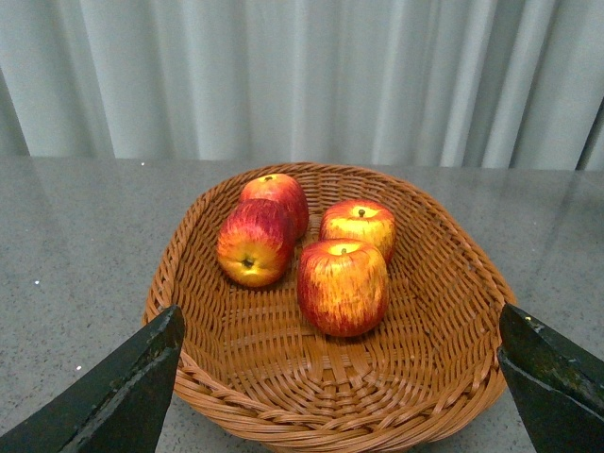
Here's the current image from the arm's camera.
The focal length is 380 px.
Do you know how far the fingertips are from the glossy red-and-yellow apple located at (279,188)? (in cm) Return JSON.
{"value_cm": 27.1}

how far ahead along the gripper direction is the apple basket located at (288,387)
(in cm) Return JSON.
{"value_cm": 8.3}

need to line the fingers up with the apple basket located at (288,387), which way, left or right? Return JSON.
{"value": "left"}

